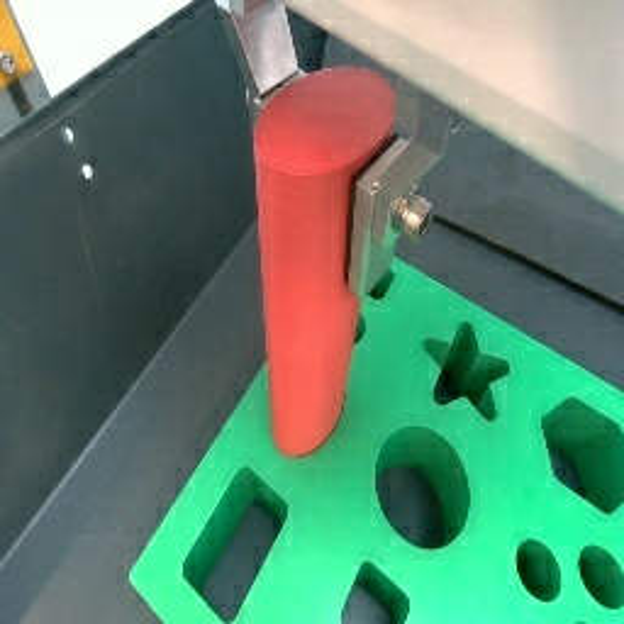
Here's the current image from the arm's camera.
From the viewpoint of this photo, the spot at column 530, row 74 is 7 cm away.
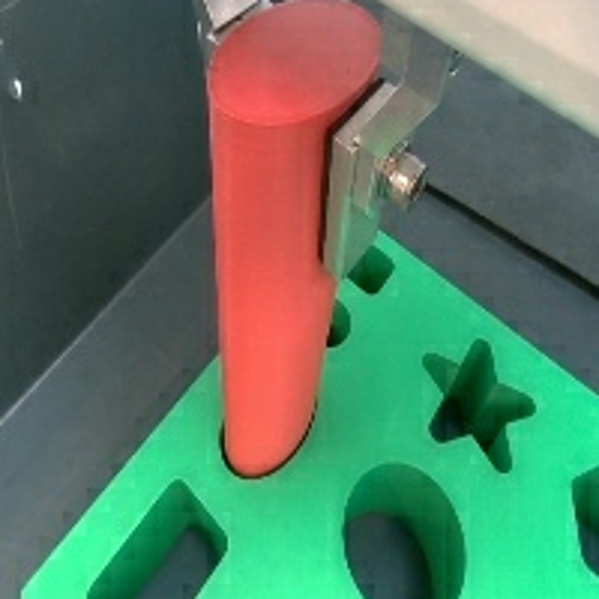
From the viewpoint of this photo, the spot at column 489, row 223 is 37 cm away.
